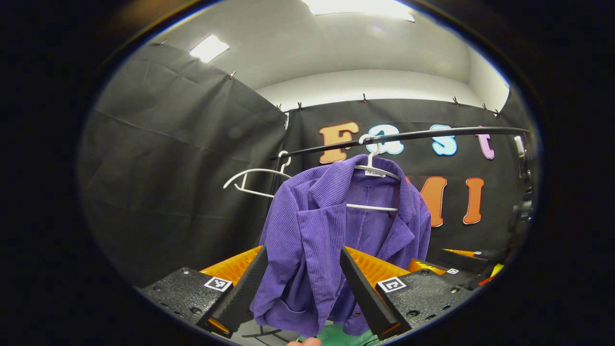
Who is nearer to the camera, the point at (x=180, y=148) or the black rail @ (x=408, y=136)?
black rail @ (x=408, y=136)

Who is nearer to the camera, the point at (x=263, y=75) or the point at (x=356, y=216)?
point at (x=356, y=216)

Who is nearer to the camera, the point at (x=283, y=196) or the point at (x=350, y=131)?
point at (x=283, y=196)

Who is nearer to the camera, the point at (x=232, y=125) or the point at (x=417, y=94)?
point at (x=232, y=125)

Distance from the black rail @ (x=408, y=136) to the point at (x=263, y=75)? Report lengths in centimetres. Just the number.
279

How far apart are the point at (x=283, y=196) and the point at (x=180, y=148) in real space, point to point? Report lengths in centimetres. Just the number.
61

